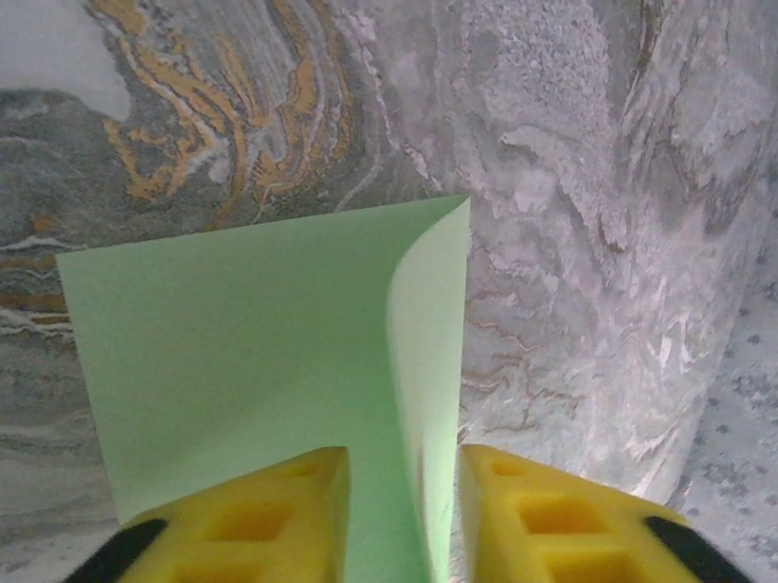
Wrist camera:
How long is a straight line from the fingertips to the paper seen at (269, 352)? I need it in centimeters.

3.6

